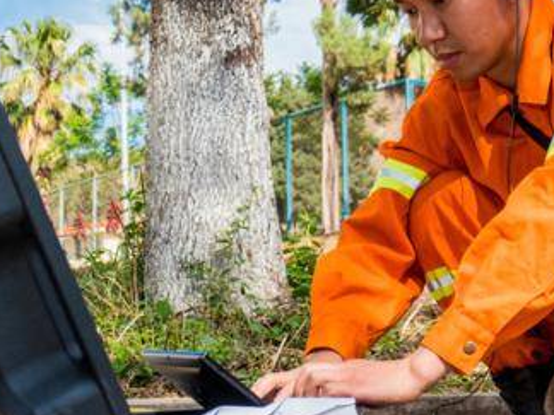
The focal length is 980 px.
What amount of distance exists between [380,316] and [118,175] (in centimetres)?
1488

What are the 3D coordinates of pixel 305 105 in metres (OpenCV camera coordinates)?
(0.92, -3.35, 32.09)

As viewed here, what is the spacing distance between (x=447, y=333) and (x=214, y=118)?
2.83 metres

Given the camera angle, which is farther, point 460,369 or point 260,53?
point 260,53

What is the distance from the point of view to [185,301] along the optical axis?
4225mm

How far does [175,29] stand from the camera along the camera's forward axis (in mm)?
4524

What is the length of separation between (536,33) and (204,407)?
1098mm

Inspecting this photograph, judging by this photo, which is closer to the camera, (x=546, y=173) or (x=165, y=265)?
(x=546, y=173)

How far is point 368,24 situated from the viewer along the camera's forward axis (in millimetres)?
23322

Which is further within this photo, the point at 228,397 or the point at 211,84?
the point at 211,84

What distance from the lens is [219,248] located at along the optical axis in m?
4.32

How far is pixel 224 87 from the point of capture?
4.50 meters

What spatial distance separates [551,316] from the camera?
242cm

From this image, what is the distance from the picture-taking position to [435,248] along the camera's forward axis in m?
2.42

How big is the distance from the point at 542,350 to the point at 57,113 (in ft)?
109

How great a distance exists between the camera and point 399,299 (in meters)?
2.39

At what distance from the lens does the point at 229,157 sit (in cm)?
444

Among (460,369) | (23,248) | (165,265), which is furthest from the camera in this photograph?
(165,265)

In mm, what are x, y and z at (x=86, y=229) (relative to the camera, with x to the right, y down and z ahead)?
(-1139, 132, 5955)

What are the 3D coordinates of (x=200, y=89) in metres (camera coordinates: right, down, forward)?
(-0.35, -0.54, 4.49)

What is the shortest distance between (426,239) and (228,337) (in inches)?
67.8

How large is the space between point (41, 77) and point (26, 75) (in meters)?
0.51

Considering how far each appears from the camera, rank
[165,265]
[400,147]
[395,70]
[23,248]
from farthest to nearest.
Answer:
[395,70]
[165,265]
[400,147]
[23,248]
